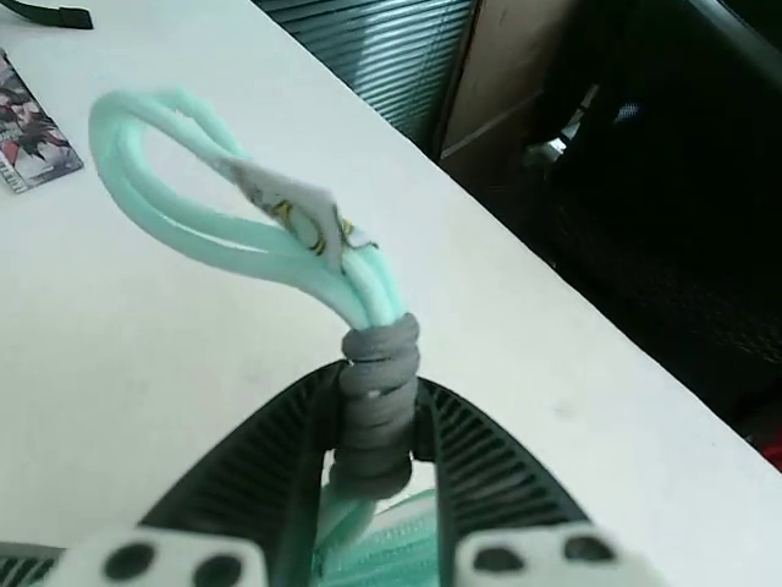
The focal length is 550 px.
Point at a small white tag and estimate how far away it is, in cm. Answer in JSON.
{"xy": [306, 208], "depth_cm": 11.6}
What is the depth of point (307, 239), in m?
0.116
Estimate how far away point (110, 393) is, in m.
0.345
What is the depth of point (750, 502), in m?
0.448
